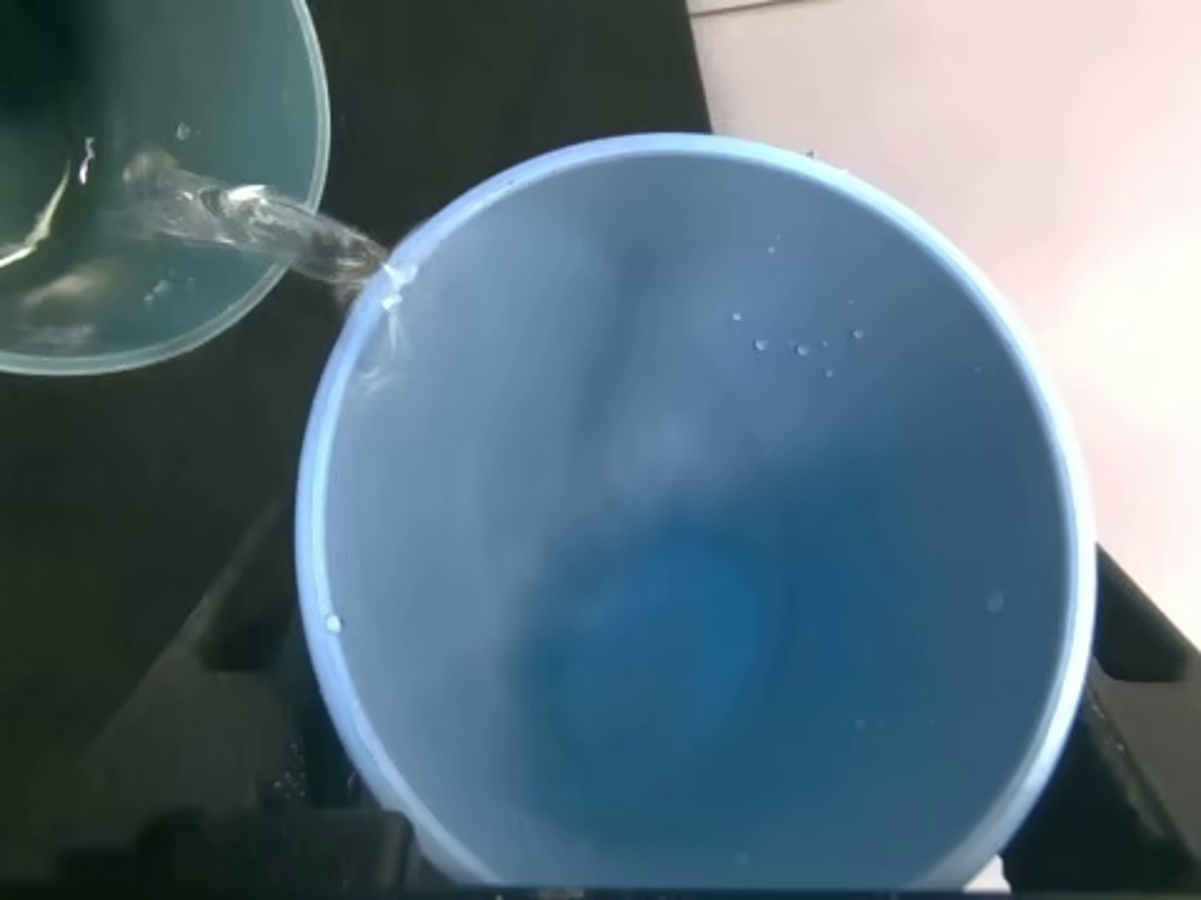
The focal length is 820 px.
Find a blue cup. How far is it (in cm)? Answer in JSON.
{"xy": [706, 523], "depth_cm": 12.5}
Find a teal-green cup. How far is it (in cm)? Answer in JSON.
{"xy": [53, 173], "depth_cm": 17.1}
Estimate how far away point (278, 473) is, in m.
0.242
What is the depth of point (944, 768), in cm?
8.1
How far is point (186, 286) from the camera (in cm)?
12.8
